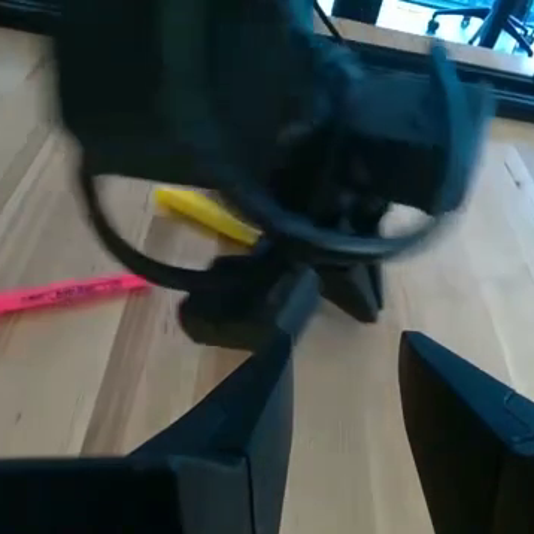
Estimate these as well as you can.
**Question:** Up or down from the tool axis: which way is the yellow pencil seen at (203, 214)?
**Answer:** down

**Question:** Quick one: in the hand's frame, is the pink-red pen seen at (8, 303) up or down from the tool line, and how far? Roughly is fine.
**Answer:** 46 mm down

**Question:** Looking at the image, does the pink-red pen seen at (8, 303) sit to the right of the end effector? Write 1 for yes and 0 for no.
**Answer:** 0

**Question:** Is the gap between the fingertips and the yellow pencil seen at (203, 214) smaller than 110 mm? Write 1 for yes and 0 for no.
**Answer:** 0

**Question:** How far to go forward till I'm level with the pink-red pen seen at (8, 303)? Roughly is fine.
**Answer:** ~128 mm

